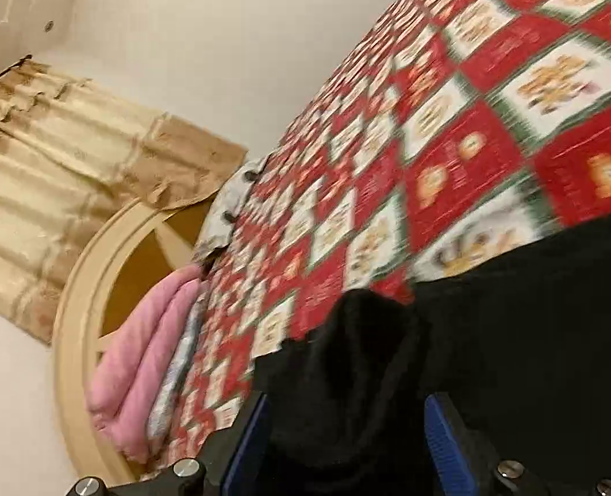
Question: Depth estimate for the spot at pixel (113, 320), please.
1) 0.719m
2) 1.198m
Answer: 2

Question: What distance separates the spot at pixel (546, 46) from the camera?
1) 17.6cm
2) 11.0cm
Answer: 1

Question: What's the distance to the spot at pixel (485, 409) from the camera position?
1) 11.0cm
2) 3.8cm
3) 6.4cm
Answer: 1

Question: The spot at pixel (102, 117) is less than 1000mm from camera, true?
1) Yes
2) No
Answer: 2

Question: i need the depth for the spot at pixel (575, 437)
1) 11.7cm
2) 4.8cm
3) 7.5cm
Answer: 3

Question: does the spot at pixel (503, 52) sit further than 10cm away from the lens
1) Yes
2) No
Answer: 1

